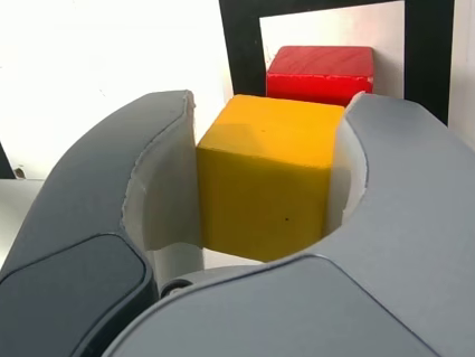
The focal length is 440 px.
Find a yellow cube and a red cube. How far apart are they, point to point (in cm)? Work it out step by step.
Yellow cube: pixel (265, 224), depth ≈ 12.7 cm
Red cube: pixel (326, 75), depth ≈ 16.5 cm
Difference across the image ≈ 5.7 cm
Depth difference = 16.5 − 12.7 = 3.8 cm
Total distance = √(difference across the image² + depth difference²) = √(5.7² + 3.8²) = 6.9 cm
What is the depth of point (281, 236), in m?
0.126
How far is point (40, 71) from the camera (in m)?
0.258
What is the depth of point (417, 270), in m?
0.061
